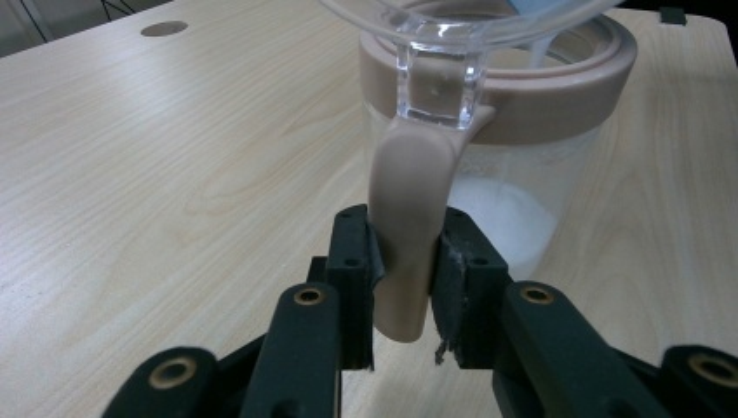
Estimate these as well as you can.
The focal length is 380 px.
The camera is 13.3 cm above the work surface.
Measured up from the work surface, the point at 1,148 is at 0.0 cm.
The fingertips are 5.0 cm off the work surface.
